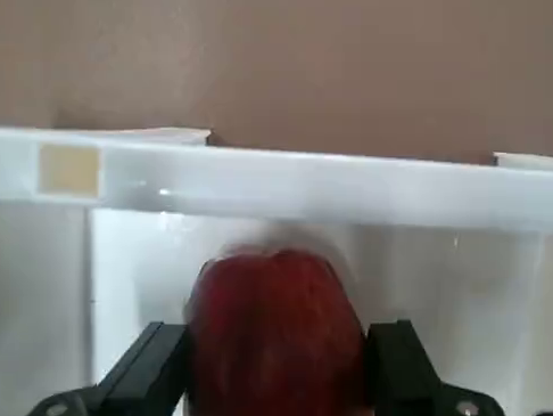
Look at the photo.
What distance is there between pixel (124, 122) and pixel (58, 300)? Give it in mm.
I'd say 73 mm.

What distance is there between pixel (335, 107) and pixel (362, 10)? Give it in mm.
I'd say 40 mm.

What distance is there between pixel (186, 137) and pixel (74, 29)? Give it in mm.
I'd say 64 mm.

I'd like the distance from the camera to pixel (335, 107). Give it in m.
I'd estimate 0.18 m.

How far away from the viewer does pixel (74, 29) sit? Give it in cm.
17 cm from the camera.

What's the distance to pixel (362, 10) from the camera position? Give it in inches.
7 in, roughly.

